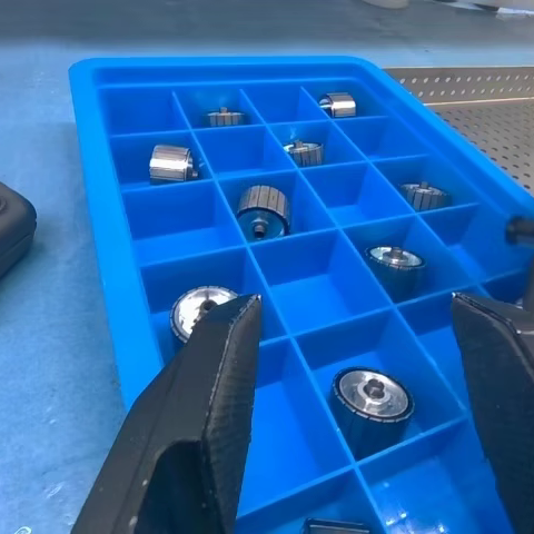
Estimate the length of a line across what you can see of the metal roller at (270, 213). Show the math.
Real size ≈ 2.9 cm
Endpoints: (237, 213), (289, 213)
Apparent size = 289 - 237 = 52 px
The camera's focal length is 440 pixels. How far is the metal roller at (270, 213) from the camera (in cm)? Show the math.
Depth = focal length × real size / apparent size = 440 × 2.9 / 52 = 24.5 cm
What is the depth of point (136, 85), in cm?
29.8
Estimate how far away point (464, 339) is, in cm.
9.6
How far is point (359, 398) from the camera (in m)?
0.178
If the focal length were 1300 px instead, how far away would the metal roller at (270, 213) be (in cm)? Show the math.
Depth = focal length × real size / apparent size = 1300 × 2.9 / 52 = 72.5 cm
